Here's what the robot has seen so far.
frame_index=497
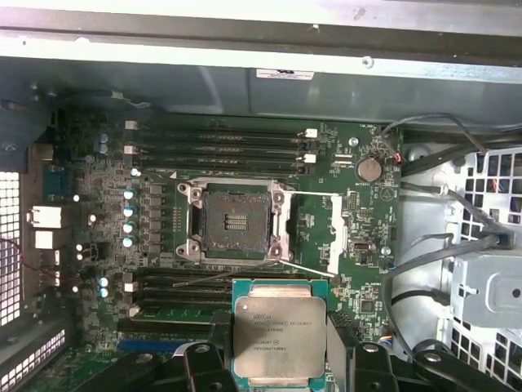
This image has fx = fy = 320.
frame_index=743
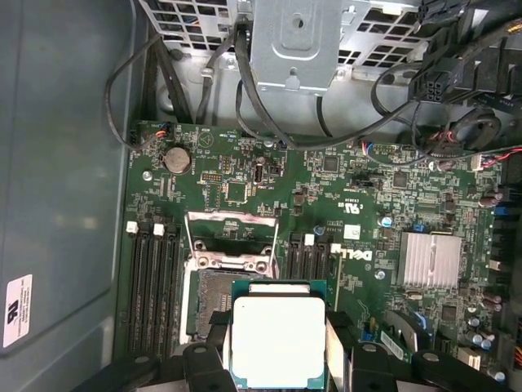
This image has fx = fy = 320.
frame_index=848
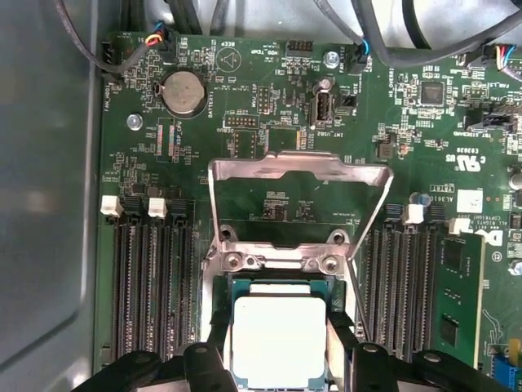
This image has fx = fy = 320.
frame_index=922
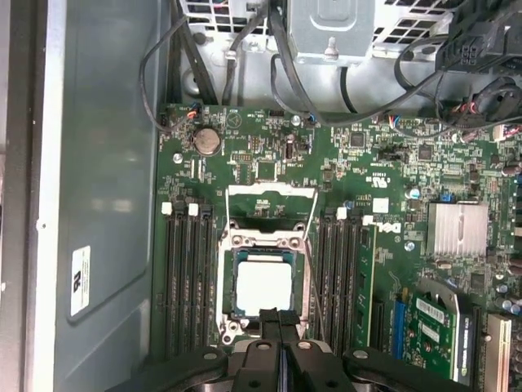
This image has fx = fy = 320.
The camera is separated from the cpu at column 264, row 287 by 26 centimeters.
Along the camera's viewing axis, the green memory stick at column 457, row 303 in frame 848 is 14 centimeters out.
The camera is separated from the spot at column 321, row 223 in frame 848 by 16 centimeters.
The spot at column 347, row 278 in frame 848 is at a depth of 16 centimeters.
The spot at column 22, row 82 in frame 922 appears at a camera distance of 11 centimeters.
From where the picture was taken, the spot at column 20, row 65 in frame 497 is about 18 centimeters away.
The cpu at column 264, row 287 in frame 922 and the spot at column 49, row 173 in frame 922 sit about 18 centimeters from each other.
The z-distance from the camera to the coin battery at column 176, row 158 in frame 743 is 26 centimeters.
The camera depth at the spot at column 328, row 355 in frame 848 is 15 centimeters.
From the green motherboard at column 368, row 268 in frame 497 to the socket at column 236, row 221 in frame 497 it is 13 centimeters.
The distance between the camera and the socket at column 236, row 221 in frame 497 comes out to 28 centimeters.
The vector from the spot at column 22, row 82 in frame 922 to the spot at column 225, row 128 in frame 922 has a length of 16 centimeters.
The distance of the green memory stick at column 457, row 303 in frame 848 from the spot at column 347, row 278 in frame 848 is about 5 centimeters.
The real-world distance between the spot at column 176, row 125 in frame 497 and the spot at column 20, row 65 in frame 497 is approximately 12 centimeters.
